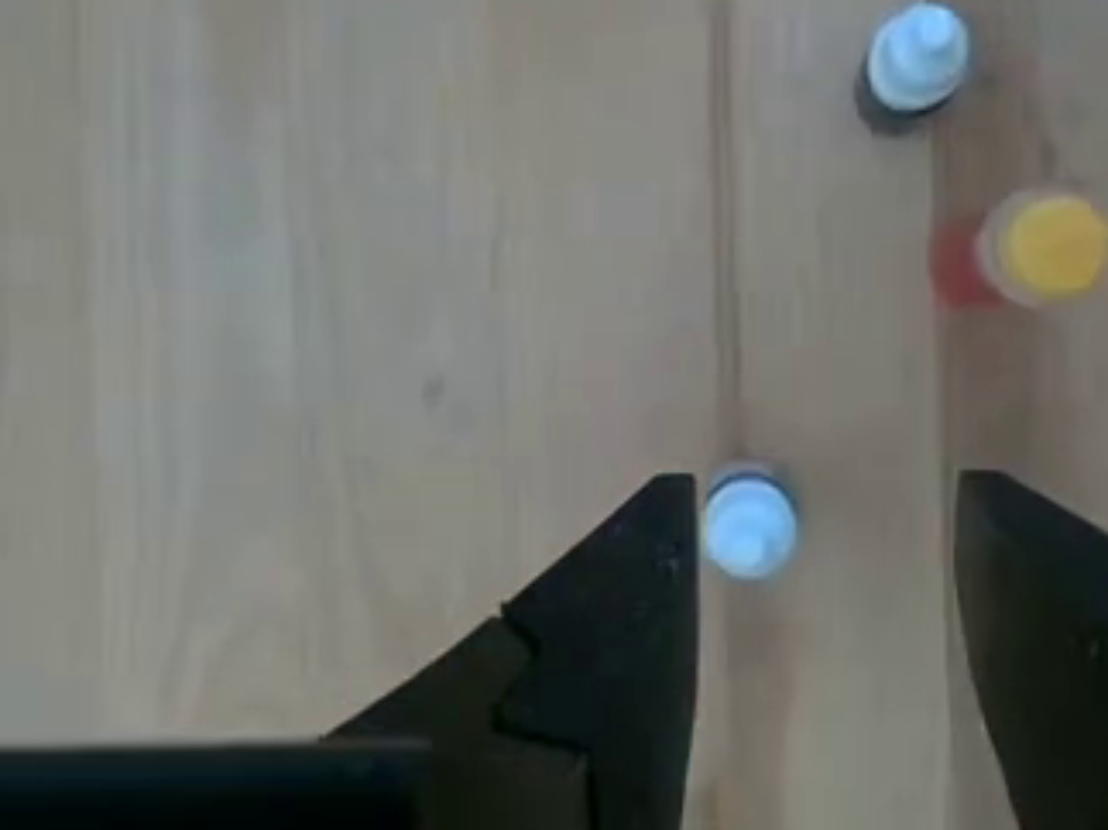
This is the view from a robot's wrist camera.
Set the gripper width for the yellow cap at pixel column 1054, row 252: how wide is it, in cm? Around 1.6 centimeters
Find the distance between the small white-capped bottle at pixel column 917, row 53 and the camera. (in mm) Around 196 millimeters
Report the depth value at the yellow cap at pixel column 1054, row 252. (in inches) Around 6.8 inches
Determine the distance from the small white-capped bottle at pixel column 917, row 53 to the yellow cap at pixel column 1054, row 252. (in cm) Around 4.6 centimeters
